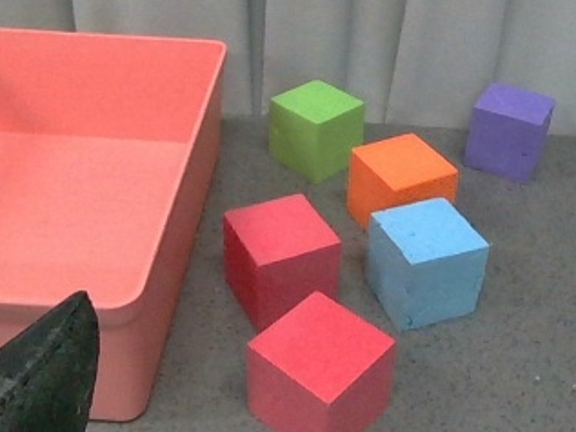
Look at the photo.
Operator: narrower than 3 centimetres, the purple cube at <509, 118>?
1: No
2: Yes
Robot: 1: No
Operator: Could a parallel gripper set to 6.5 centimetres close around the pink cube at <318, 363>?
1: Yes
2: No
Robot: 2: No
